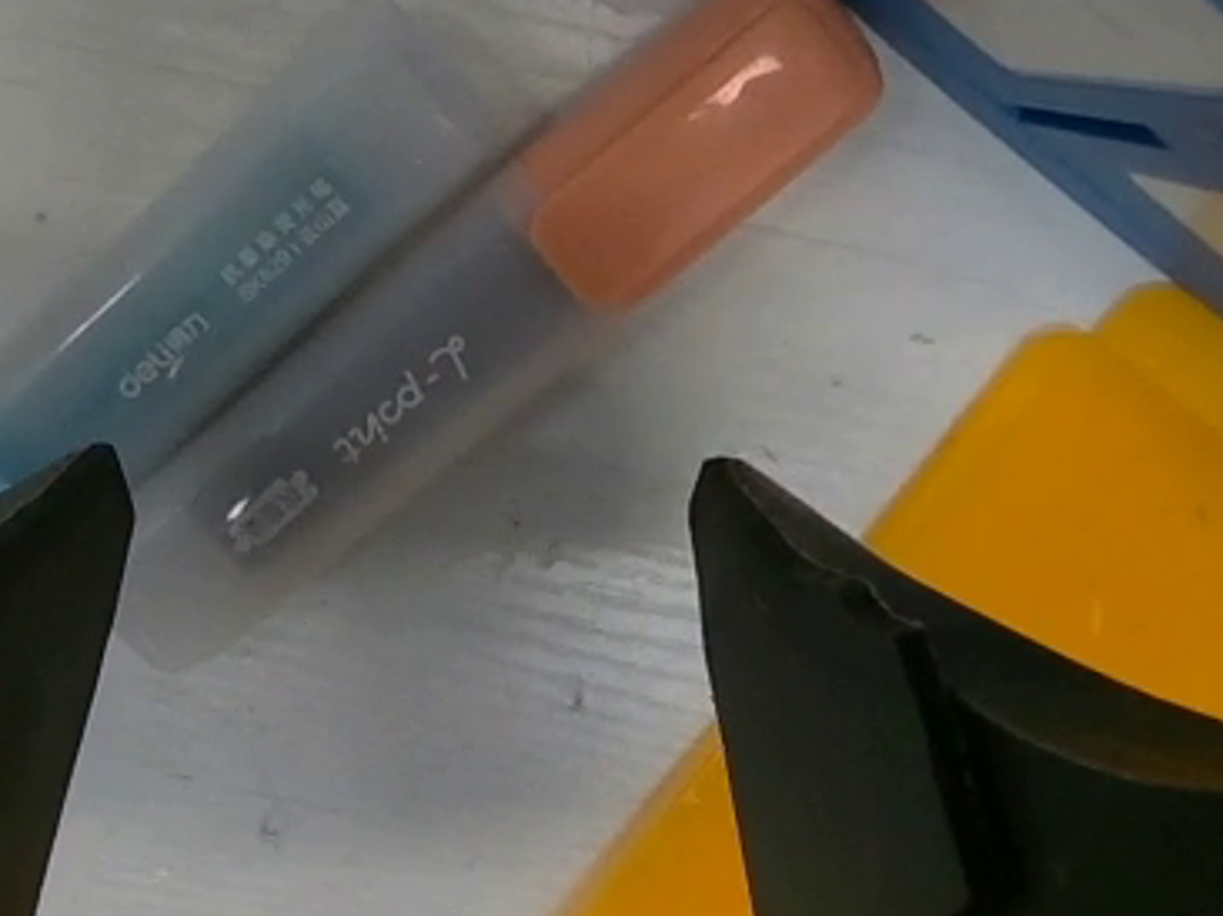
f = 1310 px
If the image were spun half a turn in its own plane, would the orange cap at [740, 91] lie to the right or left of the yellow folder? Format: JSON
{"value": "right"}
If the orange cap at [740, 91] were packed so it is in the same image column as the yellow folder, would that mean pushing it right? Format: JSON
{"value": "yes"}
